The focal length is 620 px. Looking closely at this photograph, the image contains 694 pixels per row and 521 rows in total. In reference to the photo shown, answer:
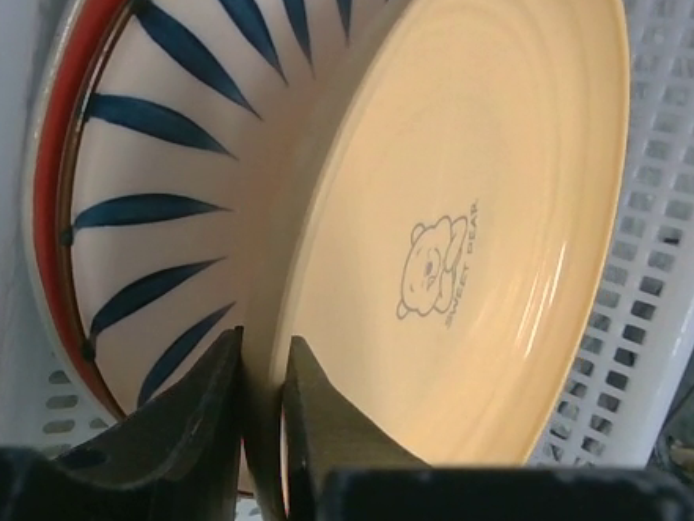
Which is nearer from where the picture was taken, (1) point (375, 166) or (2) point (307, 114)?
(1) point (375, 166)

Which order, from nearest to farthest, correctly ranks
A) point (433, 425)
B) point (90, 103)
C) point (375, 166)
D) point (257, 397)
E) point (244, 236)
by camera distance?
point (257, 397), point (90, 103), point (375, 166), point (244, 236), point (433, 425)

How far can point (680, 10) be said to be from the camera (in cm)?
24.5

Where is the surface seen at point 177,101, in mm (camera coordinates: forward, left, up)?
(158, 44, 41)

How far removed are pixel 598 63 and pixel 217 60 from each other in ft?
0.425

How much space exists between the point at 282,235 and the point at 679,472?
43.4 centimetres

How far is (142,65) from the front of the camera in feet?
0.482

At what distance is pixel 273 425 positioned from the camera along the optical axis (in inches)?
4.59

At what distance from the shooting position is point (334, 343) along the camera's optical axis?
17.1cm

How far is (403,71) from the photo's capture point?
0.160 metres

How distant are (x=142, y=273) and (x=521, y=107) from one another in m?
0.133

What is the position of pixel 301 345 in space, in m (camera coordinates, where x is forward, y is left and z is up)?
(0.131, 0.010, -0.018)

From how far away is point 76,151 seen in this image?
0.140 metres

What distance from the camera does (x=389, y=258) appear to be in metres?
0.183

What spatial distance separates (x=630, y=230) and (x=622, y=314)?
3.4cm

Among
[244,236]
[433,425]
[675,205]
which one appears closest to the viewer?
[244,236]

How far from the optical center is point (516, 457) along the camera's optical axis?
247mm

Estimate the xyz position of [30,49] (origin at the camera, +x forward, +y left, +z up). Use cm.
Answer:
(8.3, 4.5, 3.0)

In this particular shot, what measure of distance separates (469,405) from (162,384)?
0.388 ft

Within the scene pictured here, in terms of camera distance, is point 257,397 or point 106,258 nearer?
point 257,397

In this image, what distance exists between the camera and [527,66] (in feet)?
0.657

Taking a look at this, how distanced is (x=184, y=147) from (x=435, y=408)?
0.424 ft
